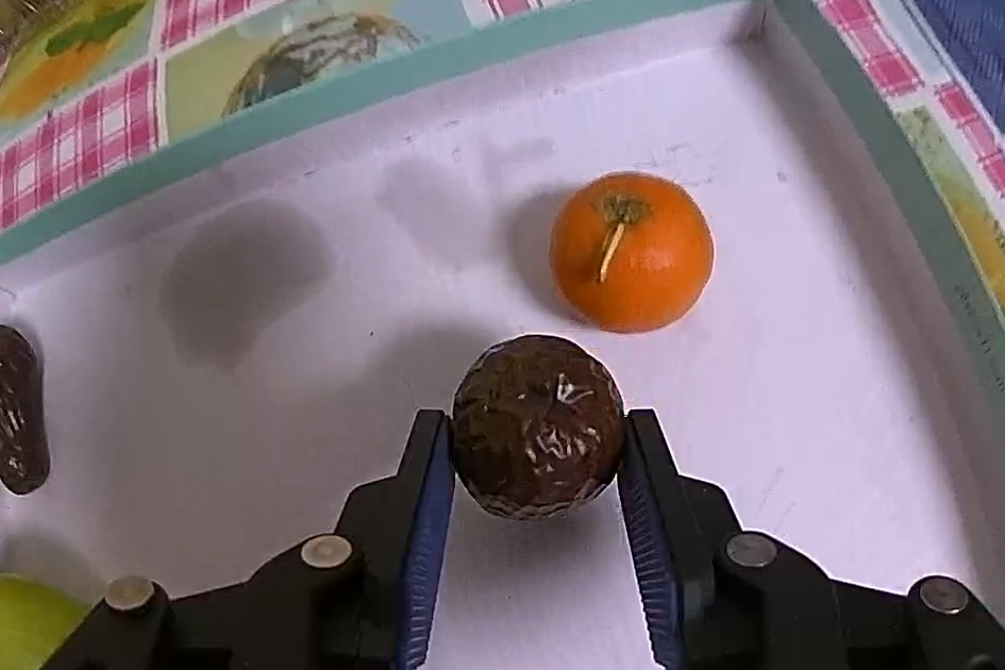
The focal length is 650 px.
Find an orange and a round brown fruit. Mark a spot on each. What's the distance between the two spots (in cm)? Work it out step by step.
Orange: pixel (629, 244), depth ≈ 13.3 cm
Round brown fruit: pixel (540, 421), depth ≈ 10.5 cm
Difference in the image plane ≈ 3.5 cm
Depth difference = 13.3 - 10.5 = 2.8 cm
Straight-line distance = sqrt(difference in the image plane^2 + depth difference^2) = sqrt(3.5^2 + 2.8^2) = 4.5 cm
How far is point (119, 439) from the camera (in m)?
0.165
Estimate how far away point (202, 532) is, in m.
0.151
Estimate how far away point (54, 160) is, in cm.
21.3
